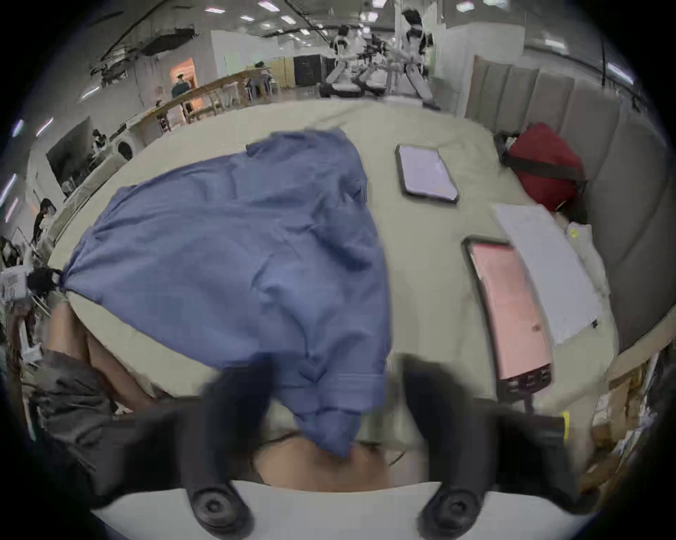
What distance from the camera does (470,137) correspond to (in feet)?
1.35

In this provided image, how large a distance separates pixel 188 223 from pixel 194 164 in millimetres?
152

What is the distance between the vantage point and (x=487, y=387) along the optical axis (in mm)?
104

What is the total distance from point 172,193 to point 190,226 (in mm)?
125

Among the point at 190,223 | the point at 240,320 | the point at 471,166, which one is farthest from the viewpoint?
the point at 471,166

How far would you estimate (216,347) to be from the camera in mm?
157

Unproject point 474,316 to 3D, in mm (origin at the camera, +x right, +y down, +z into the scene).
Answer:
(112, 38, 138)

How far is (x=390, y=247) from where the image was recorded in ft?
0.58

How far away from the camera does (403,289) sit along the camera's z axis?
0.504 feet

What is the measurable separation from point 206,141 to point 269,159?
37.7 centimetres

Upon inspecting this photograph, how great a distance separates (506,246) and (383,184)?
171 mm

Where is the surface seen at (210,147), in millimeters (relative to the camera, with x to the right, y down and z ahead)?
(-328, -316, 379)

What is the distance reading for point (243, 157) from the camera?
28.7 centimetres

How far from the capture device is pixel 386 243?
0.18 meters

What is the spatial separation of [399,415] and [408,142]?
436mm

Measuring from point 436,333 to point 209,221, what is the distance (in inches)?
12.63

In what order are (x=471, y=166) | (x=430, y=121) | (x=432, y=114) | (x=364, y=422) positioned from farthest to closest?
(x=432, y=114)
(x=430, y=121)
(x=471, y=166)
(x=364, y=422)

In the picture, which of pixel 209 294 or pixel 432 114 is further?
pixel 432 114

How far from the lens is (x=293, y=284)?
192 millimetres

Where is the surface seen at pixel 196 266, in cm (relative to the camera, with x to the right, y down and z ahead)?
(-17.6, -0.5, 20.9)

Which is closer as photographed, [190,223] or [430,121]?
[190,223]

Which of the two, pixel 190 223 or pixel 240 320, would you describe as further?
pixel 190 223

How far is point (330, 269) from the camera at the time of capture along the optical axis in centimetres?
20.4
